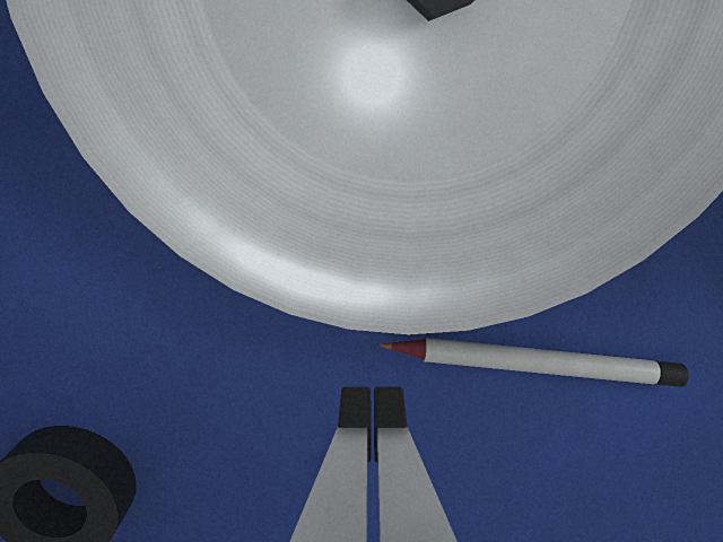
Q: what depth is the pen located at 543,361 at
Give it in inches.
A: About 8.3 in
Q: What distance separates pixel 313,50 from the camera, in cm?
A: About 17.8 cm
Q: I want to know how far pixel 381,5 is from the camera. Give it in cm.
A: About 17.3 cm
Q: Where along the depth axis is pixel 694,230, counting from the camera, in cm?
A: About 20.2 cm
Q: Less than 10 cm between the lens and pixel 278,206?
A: Nope
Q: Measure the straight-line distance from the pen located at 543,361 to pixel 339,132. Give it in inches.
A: About 4.9 in
